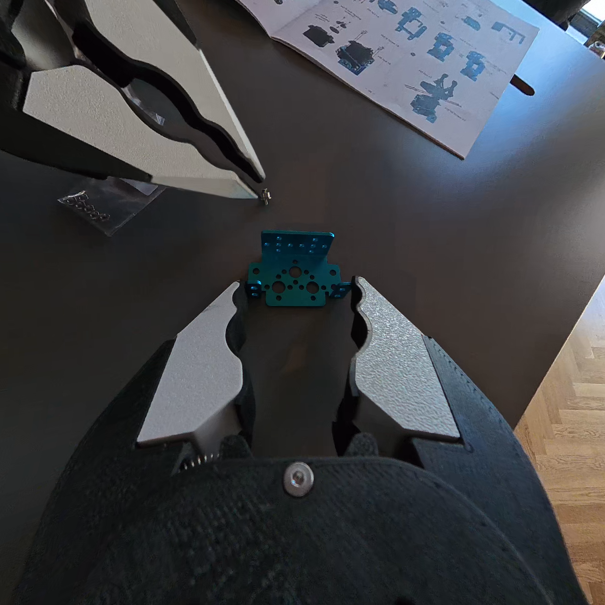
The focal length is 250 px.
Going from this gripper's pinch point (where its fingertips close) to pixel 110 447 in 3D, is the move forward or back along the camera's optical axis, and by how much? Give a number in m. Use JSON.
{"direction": "back", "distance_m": 0.094}

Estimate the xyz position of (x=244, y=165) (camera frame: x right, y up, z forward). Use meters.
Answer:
(-0.034, 0.081, 0.150)

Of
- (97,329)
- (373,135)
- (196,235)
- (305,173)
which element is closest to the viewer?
(97,329)

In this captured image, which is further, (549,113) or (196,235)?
(549,113)

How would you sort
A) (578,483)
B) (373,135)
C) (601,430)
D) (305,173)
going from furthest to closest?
(601,430), (578,483), (373,135), (305,173)

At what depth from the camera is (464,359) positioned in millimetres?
163

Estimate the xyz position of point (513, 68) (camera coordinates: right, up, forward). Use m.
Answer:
(0.235, 0.260, 0.283)

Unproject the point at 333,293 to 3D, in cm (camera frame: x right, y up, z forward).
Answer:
(1.9, 0.5, 15.5)

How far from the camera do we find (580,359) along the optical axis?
1.413m

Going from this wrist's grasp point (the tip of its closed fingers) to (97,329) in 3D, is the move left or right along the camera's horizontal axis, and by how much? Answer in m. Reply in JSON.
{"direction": "left", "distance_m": 0.107}

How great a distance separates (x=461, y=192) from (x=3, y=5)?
259 mm

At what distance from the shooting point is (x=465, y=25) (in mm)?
295

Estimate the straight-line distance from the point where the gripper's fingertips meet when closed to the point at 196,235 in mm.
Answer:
72

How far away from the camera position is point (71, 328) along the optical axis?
133 millimetres

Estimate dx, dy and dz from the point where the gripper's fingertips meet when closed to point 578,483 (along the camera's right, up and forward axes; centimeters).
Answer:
(129.7, -86.6, 104.0)

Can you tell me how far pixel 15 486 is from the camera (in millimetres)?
110

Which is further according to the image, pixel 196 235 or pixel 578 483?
pixel 578 483

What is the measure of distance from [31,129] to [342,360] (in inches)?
6.47

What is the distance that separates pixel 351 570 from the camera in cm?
4.0

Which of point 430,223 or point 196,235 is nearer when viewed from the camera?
point 196,235

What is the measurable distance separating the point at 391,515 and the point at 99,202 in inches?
8.13

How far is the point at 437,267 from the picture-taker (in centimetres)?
18.3

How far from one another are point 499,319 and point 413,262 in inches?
2.78

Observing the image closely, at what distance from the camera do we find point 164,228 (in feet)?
0.522

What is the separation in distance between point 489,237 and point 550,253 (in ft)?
0.178

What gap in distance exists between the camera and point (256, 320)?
150 mm
